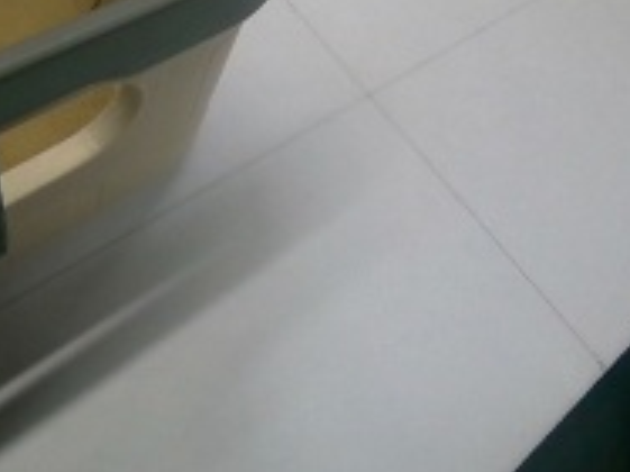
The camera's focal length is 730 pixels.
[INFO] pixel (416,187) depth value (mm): 217
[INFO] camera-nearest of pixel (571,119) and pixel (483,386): pixel (483,386)
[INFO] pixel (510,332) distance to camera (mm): 204
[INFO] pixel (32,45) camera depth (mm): 102
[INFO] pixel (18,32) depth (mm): 189
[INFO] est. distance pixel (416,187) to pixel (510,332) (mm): 49
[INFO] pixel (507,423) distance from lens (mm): 193
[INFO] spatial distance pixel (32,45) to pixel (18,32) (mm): 99
